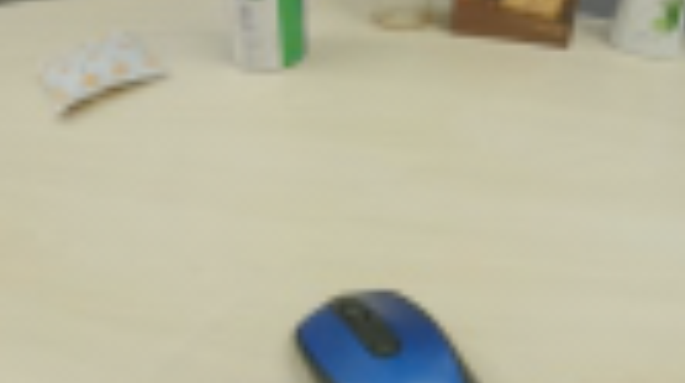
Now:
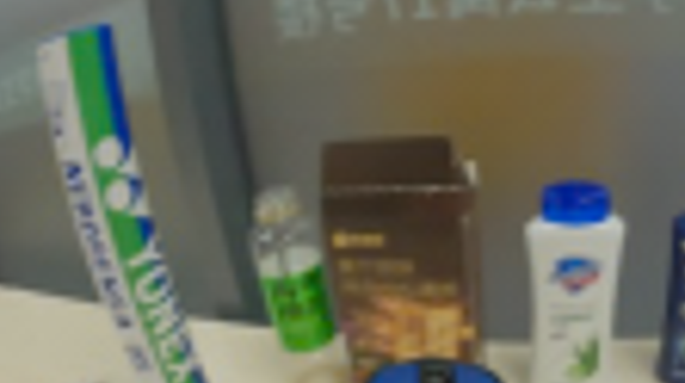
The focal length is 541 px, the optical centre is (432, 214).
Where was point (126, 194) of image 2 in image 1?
out of view
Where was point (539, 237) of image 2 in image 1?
out of view
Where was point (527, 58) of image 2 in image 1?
out of view
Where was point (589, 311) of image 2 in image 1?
out of view
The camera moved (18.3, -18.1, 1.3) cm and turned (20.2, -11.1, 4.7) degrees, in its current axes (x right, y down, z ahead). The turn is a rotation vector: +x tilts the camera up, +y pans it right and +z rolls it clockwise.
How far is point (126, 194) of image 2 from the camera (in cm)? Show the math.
Match in image 1: out of view, so can't triangulate
Estimated depth ~ 36.7 cm
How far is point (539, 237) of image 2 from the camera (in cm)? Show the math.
Match in image 1: out of view, so can't triangulate
Estimated depth ~ 42.0 cm
